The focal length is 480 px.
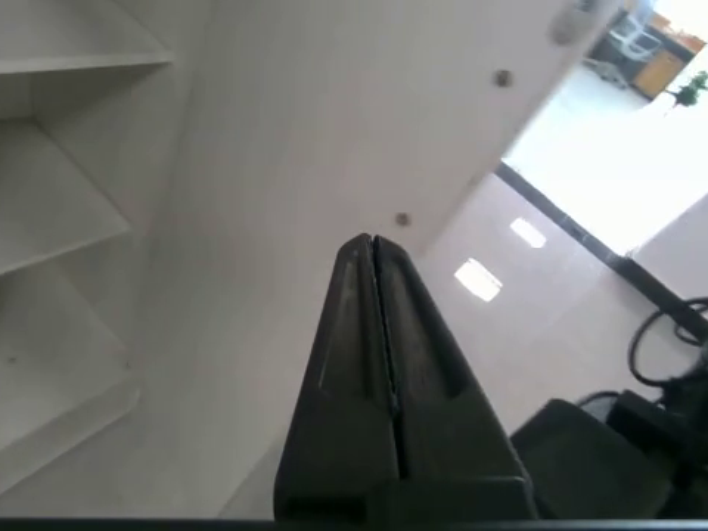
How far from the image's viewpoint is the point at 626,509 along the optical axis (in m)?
0.27

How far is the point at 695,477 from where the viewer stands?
0.975 feet

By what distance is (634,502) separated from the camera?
0.895 feet

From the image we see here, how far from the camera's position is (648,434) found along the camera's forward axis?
0.32 meters

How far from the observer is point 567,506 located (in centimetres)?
26.8

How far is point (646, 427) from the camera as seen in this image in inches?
12.75

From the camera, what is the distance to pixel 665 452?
1.029 ft
